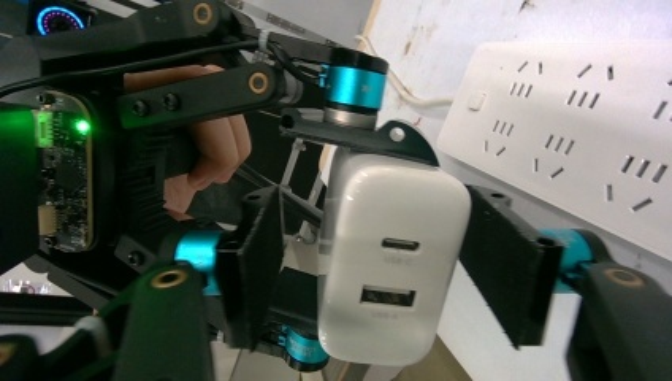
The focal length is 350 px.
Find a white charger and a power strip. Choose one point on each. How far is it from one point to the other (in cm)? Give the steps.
White charger: pixel (392, 265), depth: about 6.3 cm
Power strip: pixel (571, 119), depth: about 18.0 cm
Difference in the image plane: about 12.5 cm
Depth difference = 18.0 - 6.3 = 11.7 cm
Total distance = sqrt(difference in the image plane^2 + depth difference^2) = sqrt(12.5^2 + 11.7^2) = 17.1 cm
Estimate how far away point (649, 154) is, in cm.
14.6
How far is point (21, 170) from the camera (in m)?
0.078
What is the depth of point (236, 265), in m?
0.077
